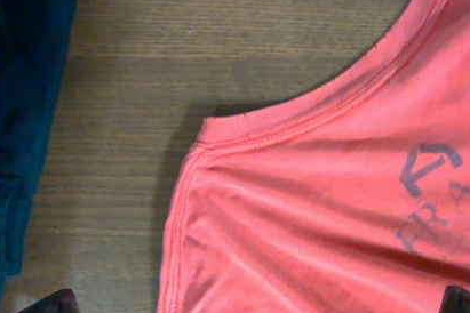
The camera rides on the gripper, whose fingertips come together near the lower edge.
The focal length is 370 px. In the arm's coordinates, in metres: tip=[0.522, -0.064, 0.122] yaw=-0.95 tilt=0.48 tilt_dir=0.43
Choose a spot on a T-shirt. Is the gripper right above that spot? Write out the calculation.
T-shirt: pixel (428, 177)
Going straight down, the gripper lands at: (239, 236)
Gap right in the image ≈ 0.117 m
Gap up in the image ≈ 0.037 m
Image right, in the arm's axes = (cos(yaw), sin(yaw)) = (cos(-0.95), sin(-0.95)) = (0.582, -0.813)
Image up, in the arm's axes = (-sin(yaw), cos(yaw)) = (0.813, 0.582)
Move = gap right × image right + gap up × image up = 0.117 × (0.582, -0.813) + 0.037 × (0.813, 0.582) = (0.098, -0.074) m
Target = tip + move = (0.522, -0.064) + (0.098, -0.074) = (0.620, -0.138) m
Length of the move = √(0.098² + (-0.074)²) = 0.123 m
Lined up (within 0.02 m)? 0.123 ≥ 0.02, so no
